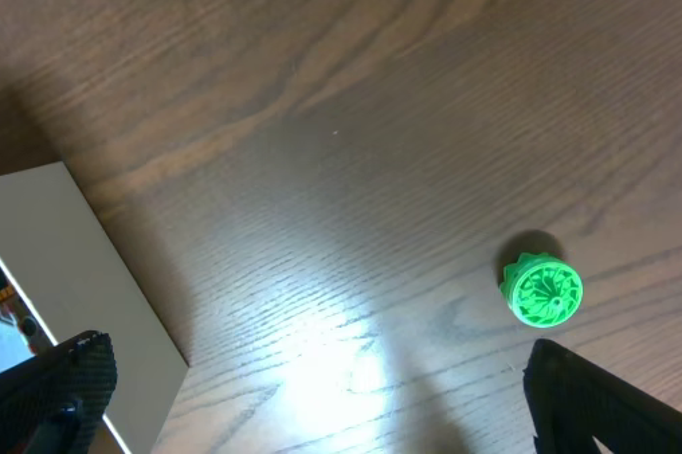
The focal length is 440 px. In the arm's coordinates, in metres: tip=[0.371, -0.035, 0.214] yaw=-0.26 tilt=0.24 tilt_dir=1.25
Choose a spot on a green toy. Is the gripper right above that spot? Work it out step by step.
Green toy: at (540, 286)
Where the gripper would land: (310, 198)
Gap right in the picture ~ 0.165 m
Gap up in the picture ~ -0.059 m
Picture right, in the arm's axes = (cos(yaw), sin(yaw)) = (cos(-0.26), sin(-0.26)) = (0.966, -0.257)
Picture up, in the arm's axes = (-sin(yaw), cos(yaw)) = (0.257, 0.966)
Move = gap right * picture right + gap up * picture up = 0.165 * (0.966, -0.257) + (-0.059) * (0.257, 0.966) = (0.144, -0.099) m
New position = tip + move = (0.371, -0.035) + (0.144, -0.099) = (0.515, -0.134) m
Length of the move = sqrt(0.144**2 + (-0.099)**2) = 0.175 m
Lined up (within 0.02 m)? 0.175 >= 0.02, so no
